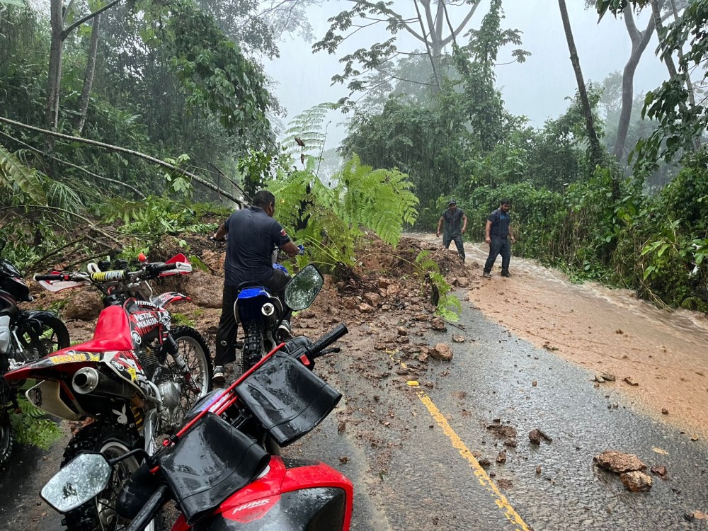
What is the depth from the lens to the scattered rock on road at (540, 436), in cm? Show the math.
Edge pixels: (528, 438), (552, 438)
Actual size parallel to the image plane ≈ 17.9 cm
Size in pixels = 552 - 528 = 24 px
Focal length ≈ 420 px
Depth = focal length * actual size / size in pixels = 420 * 17.9 / 24 = 313.2 cm
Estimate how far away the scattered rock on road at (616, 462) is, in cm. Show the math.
Edge pixels: (593, 458), (646, 469)
Actual size parallel to the image plane ≈ 36.9 cm
Size in pixels = sqrt((646 - 593)^2 + (469 - 458)^2) = 54 px
Depth = focal length * actual size / size in pixels = 420 * 36.9 / 54 = 287.0 cm
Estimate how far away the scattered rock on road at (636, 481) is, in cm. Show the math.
Edge pixels: (621, 480), (652, 480)
Actual size parallel to the image plane ≈ 20.1 cm
Size in pixels = 652 - 621 = 31 px
Depth = focal length * actual size / size in pixels = 420 * 20.1 / 31 = 272.3 cm
